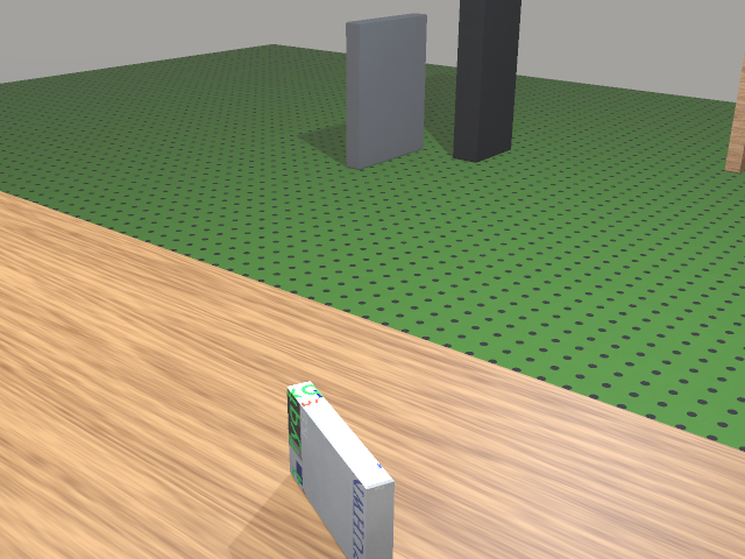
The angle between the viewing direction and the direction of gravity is 67°.
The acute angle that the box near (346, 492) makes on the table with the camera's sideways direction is 64°.
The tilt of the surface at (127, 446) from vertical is 90°.
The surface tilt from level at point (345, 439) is 0°.
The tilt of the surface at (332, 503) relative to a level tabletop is 90°.
